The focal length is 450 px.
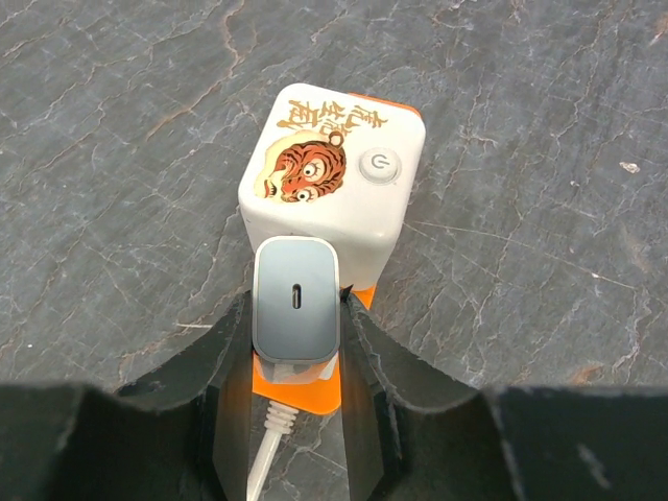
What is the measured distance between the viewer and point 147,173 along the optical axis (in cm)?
25.6

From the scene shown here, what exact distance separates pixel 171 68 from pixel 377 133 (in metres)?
0.188

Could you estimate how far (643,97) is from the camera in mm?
281

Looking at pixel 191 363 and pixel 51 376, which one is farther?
pixel 51 376

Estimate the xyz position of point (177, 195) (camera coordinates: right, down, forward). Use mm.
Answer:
(-89, -31, 251)

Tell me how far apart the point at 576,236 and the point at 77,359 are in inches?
10.54

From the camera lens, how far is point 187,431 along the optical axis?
1.96 inches

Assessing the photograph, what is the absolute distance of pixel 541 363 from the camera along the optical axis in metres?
0.225

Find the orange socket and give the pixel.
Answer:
(311,391)

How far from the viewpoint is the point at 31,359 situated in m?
0.218

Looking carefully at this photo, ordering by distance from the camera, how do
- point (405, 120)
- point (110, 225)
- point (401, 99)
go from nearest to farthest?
point (405, 120) < point (110, 225) < point (401, 99)

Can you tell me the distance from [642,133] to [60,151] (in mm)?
343

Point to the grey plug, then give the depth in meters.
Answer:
(295, 278), 0.142 meters

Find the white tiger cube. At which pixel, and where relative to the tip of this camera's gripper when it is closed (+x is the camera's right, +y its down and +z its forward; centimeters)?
(333, 172), offset (1.1, -4.3, 0.4)

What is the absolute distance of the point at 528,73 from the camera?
28.5cm

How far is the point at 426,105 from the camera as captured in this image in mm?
275

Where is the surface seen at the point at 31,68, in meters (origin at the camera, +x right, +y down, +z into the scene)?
(-0.198, -0.119, 0.281)

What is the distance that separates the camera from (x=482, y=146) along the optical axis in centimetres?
26.7

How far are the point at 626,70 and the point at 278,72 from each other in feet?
0.703

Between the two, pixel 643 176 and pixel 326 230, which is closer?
pixel 326 230
